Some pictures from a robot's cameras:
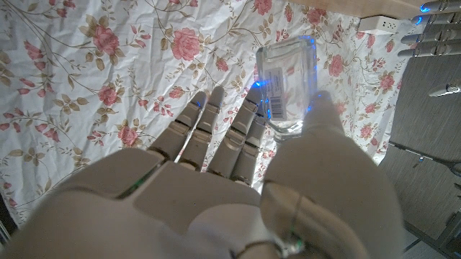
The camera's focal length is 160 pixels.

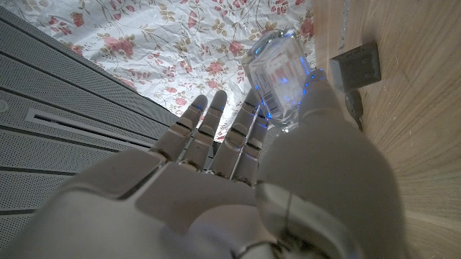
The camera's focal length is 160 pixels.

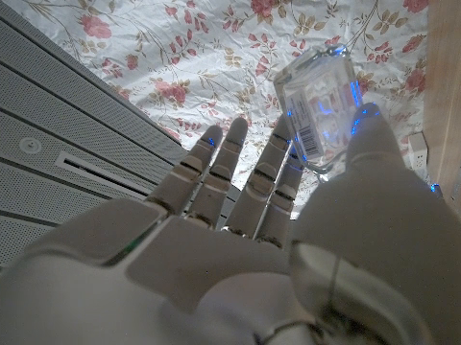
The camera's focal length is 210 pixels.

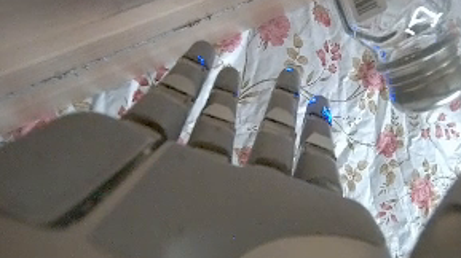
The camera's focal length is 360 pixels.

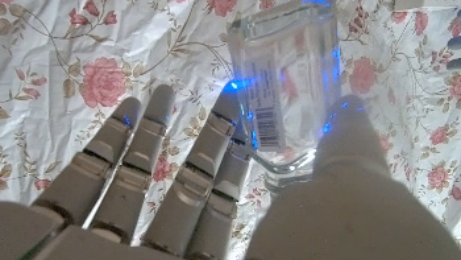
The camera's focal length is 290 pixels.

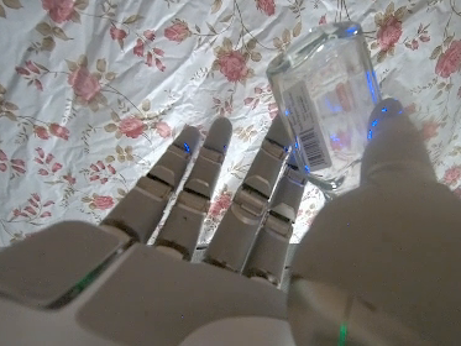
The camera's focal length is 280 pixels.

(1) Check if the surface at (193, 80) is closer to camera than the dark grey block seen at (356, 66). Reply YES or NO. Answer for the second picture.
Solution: NO.
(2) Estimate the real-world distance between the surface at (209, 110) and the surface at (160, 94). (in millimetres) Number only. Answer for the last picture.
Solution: 108
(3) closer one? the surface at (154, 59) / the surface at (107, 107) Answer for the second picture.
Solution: surface at (154, 59)
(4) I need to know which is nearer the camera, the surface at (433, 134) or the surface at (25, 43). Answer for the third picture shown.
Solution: surface at (433, 134)
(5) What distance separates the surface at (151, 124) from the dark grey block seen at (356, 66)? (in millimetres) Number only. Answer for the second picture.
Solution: 1783
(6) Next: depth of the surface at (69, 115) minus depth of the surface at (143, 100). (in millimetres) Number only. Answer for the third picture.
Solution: 591
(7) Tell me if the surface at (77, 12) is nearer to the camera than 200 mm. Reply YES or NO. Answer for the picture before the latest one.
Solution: NO.
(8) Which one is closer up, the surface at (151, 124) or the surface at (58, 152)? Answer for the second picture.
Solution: surface at (58, 152)
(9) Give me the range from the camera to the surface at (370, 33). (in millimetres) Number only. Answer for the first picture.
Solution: 697
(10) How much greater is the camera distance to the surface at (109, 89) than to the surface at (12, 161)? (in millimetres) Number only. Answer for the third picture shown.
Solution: 423
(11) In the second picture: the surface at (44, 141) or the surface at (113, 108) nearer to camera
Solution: surface at (44, 141)
